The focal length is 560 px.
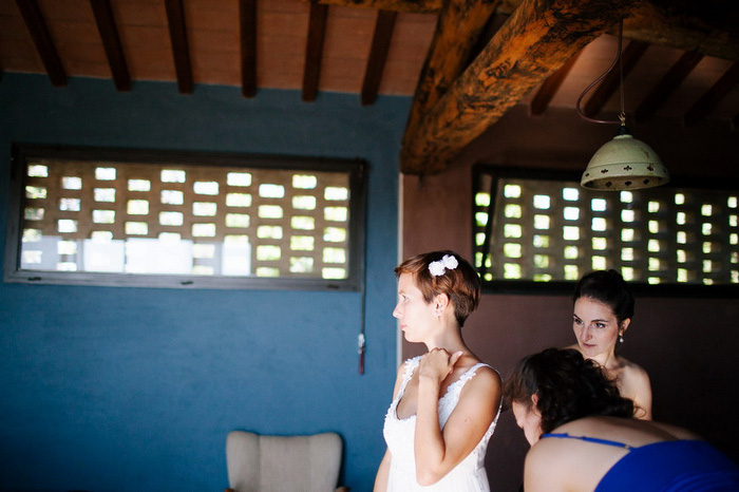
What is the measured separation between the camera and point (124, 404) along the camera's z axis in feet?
12.9

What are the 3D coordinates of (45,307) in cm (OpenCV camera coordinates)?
(-229, 44, 395)

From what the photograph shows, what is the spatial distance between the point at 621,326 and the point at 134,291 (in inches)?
126

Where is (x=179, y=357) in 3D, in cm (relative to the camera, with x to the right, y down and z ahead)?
(-136, 80, 401)

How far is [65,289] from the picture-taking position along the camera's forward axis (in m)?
3.98

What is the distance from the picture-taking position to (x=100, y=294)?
13.1ft

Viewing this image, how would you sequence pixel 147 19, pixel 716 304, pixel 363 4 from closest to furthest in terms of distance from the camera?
pixel 363 4 < pixel 147 19 < pixel 716 304

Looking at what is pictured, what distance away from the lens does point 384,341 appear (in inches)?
164

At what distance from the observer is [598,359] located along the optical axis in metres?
2.92

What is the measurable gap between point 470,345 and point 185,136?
263 centimetres

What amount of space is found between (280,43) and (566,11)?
2.50 m

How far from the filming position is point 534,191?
4285 millimetres

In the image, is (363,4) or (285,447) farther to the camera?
(285,447)

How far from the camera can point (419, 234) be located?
4.20 m

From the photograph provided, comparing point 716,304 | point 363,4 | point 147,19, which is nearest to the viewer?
point 363,4

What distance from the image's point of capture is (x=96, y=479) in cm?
389

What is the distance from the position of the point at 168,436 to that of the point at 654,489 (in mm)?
3453

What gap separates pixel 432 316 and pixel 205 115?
9.47ft

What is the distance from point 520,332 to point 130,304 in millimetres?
2876

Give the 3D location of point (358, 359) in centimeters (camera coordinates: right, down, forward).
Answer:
(-8, 84, 413)

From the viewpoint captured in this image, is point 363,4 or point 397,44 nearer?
point 363,4

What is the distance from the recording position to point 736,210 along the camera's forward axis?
14.8ft

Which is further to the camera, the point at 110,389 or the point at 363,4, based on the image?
the point at 110,389
